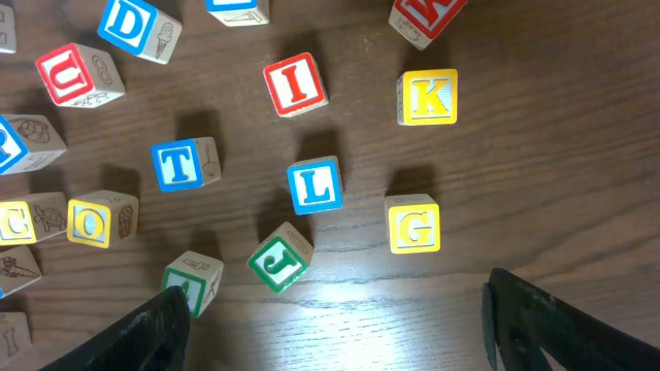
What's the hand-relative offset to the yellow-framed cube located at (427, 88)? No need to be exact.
The yellow-framed cube located at (427, 88) is 6 centimeters right, 4 centimeters up and 12 centimeters forward.
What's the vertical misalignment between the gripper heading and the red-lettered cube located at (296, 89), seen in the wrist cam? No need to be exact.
Roughly 4 centimeters up.
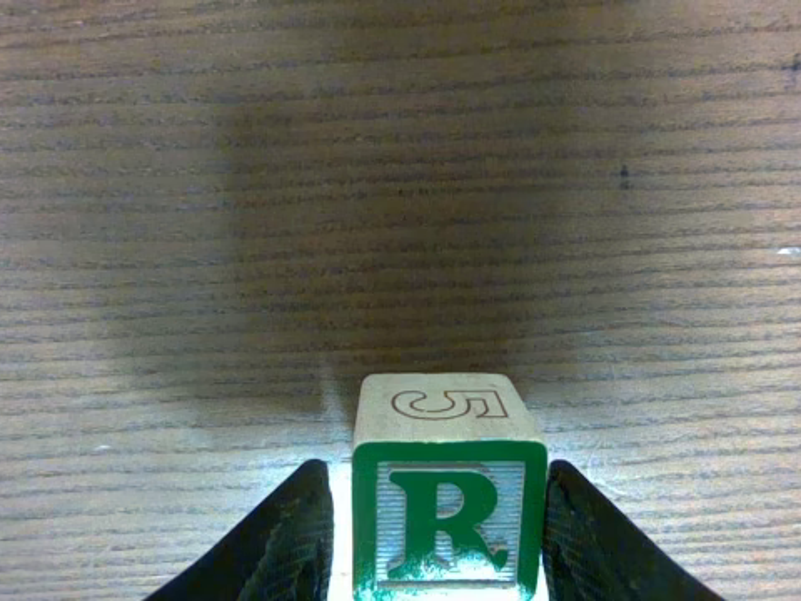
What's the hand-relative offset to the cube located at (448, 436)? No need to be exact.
The cube is 0 centimeters right, 2 centimeters up and 1 centimeter back.
